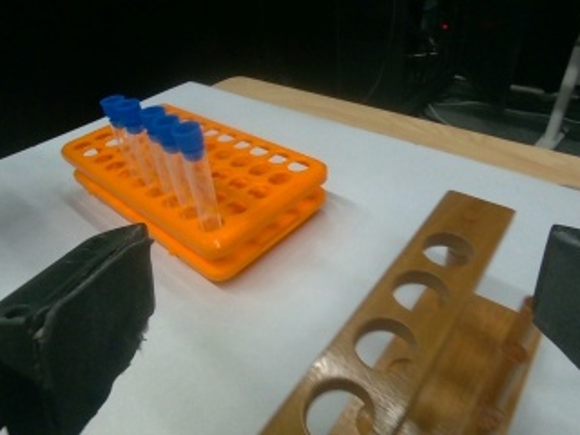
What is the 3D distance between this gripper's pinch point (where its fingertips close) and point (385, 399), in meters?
0.056

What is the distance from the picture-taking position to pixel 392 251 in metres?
0.298

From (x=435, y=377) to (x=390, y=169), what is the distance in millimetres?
227

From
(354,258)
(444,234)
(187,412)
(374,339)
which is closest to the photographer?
(444,234)

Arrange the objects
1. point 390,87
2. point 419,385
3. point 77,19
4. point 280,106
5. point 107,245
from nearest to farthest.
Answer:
1. point 107,245
2. point 419,385
3. point 280,106
4. point 77,19
5. point 390,87

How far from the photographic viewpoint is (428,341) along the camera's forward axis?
141mm

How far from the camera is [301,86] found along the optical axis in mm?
1663

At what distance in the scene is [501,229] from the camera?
0.600ft

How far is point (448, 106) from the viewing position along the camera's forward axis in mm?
1864

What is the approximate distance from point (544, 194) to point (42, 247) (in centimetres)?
43.6

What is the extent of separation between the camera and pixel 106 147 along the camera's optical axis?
0.379 meters

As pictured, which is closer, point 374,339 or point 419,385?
point 419,385

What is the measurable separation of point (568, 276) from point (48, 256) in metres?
0.365

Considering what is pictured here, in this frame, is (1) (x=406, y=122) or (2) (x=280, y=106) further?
(2) (x=280, y=106)

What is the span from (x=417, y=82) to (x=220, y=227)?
67.53 inches

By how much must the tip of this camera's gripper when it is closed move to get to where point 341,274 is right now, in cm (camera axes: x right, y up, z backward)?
(2.5, -3.3, -17.3)

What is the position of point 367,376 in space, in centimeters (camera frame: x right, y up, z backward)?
(2.6, -5.4, -13.3)

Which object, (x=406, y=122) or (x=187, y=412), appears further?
(x=406, y=122)

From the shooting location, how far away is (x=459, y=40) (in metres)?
1.842

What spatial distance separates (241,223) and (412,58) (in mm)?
1615

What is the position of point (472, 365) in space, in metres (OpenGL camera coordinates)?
(0.097, -0.078, -0.205)

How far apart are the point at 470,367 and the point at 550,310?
0.467 feet

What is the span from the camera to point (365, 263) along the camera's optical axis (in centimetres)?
29.1

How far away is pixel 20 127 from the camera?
94.4 centimetres

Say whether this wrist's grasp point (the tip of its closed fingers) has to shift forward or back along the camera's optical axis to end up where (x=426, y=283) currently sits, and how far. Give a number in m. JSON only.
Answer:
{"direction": "forward", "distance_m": 0.057}

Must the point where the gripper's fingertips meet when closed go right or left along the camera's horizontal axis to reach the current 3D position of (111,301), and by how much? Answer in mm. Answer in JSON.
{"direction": "left", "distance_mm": 45}

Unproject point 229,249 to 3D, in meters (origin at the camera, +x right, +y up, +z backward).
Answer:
(-0.040, -0.021, -0.261)
